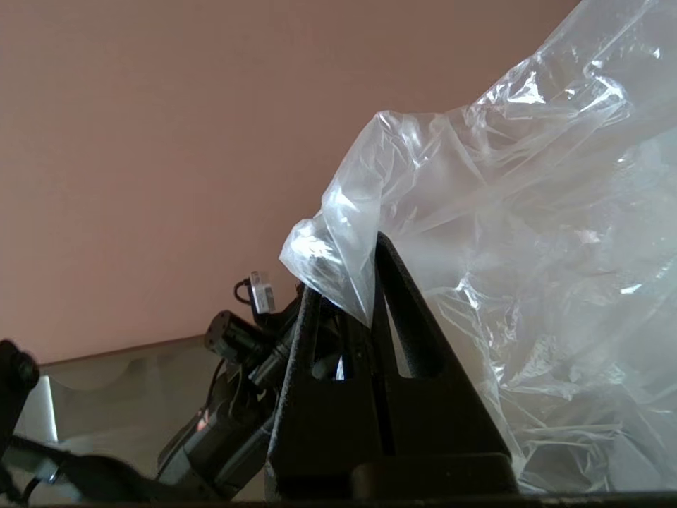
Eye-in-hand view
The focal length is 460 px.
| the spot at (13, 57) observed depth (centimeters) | 58 |
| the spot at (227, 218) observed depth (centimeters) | 66 |
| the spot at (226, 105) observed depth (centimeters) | 68 |
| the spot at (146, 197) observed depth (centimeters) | 63 |
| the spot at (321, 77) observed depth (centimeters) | 69 |
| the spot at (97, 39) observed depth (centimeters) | 60 |
